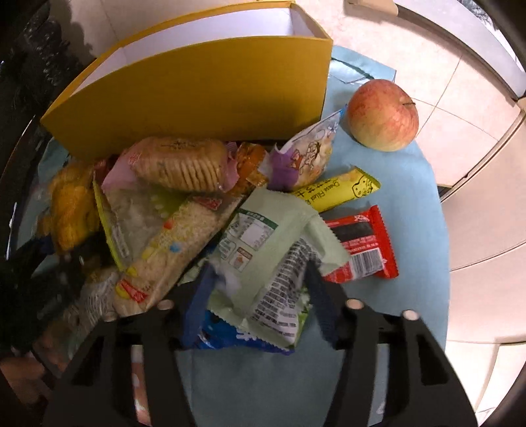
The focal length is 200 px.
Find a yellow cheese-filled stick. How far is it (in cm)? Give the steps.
Location: (339, 192)
Opposite edges: (331, 177), (342, 204)
Size in the image = sqrt((342 - 331)^2 + (204 - 177)^2) = 29 px
Physical size: about 2.3 cm
Depth = focal length * physical size / size in the image = 200 * 2.3 / 29 = 15.9 cm
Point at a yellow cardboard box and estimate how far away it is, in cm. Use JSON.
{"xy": [197, 95], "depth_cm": 12.9}
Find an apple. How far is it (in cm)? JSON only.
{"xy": [383, 115], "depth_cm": 14.0}
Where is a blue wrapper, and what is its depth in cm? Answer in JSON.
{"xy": [230, 338], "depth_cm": 11.4}
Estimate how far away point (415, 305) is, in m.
0.127
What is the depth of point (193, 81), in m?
0.116
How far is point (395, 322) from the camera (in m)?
0.063
